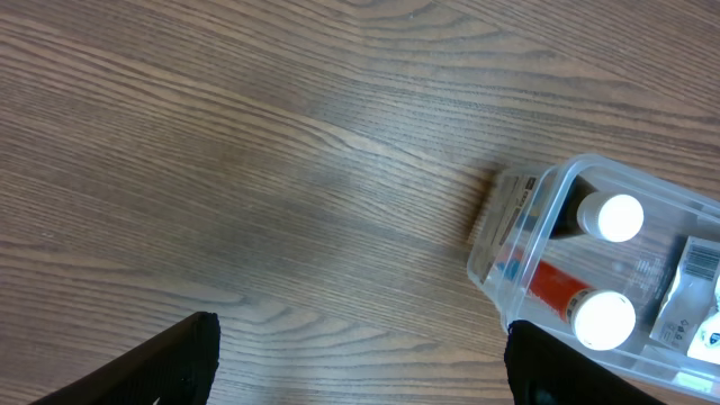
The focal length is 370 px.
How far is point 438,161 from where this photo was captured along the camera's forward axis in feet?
1.040

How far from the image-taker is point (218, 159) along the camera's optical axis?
0.295 meters

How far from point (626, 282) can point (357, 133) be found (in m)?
0.303

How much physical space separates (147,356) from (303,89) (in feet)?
0.846

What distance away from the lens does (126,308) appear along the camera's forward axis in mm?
303

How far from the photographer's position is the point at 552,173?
0.781 feet

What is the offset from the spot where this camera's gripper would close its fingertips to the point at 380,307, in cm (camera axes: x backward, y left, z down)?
(-23.5, -1.9, 6.0)

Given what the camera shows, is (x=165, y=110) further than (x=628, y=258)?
No

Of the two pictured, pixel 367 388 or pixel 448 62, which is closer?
pixel 448 62

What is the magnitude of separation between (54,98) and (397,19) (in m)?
0.272

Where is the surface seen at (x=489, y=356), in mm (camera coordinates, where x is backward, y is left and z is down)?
(-351, -124, 147)

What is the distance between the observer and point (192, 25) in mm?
279

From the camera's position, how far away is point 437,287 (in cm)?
33.4

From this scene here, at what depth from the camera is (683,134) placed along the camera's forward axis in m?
0.342

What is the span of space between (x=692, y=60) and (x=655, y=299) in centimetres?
23.1

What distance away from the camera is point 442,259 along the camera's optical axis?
330 millimetres

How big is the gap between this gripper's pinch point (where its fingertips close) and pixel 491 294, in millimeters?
197

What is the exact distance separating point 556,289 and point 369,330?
0.550 ft

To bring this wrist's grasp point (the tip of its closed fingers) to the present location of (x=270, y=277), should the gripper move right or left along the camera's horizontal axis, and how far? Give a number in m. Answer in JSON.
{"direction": "left", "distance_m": 0.077}

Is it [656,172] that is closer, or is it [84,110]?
[84,110]

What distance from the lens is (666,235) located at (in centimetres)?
35.5

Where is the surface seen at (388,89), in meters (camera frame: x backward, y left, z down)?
(-0.303, -0.023, -0.095)

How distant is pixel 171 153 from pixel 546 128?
0.319 m

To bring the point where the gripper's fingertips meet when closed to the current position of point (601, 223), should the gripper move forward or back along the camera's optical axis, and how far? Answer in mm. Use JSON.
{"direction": "forward", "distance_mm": 121}

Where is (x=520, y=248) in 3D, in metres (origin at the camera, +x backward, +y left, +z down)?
(-0.241, -0.105, 0.029)
